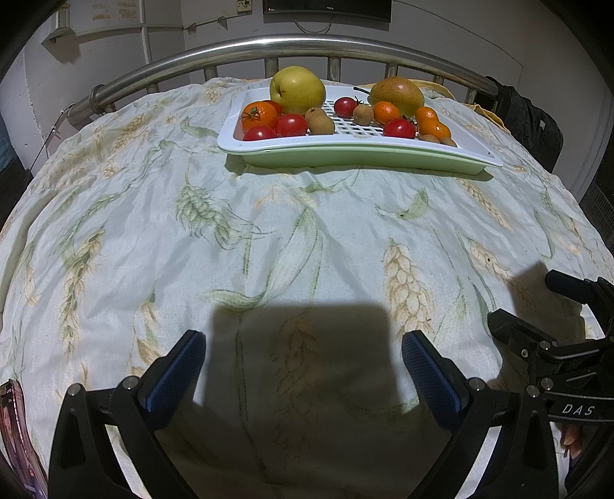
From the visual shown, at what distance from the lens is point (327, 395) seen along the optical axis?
89mm

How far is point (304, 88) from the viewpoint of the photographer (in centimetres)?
21.2

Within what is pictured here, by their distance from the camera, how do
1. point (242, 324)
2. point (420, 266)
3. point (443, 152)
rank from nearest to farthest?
point (242, 324) < point (420, 266) < point (443, 152)

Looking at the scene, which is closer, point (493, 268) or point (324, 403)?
point (324, 403)

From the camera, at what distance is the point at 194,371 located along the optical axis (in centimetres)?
8.7

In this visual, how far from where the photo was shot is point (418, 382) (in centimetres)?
8.2

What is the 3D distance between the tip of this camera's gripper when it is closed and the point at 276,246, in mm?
48

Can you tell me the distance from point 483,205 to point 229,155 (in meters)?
0.258

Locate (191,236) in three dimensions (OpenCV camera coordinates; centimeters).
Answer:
(-7.4, -1.9, 14.2)

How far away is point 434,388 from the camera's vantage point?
70 mm

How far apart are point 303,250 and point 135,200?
0.162m

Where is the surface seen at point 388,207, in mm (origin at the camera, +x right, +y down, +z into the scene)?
(63, -42, 163)

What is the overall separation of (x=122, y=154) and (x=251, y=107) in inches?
8.24

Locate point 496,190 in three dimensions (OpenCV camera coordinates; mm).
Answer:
(226, -87, 198)

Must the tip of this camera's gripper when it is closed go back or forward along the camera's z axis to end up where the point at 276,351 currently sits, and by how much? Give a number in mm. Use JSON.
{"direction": "back", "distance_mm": 30}

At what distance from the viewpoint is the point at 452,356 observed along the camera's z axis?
98mm

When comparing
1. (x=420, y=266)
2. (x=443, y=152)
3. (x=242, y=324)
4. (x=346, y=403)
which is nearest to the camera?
(x=346, y=403)

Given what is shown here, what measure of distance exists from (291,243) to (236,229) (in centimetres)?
3.8

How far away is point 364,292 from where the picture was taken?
0.119 meters

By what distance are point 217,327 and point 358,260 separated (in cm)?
8.4

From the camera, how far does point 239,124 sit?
0.197 metres

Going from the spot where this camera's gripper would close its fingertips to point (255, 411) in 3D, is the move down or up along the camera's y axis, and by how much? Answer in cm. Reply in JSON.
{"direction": "down", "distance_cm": 2.7}

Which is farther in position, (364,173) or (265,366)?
(364,173)

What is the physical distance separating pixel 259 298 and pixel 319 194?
0.093 meters

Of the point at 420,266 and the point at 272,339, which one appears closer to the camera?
the point at 272,339

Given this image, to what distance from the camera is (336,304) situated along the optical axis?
0.378ft

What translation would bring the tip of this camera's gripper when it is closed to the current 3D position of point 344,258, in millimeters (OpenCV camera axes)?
(23, -38, 2)
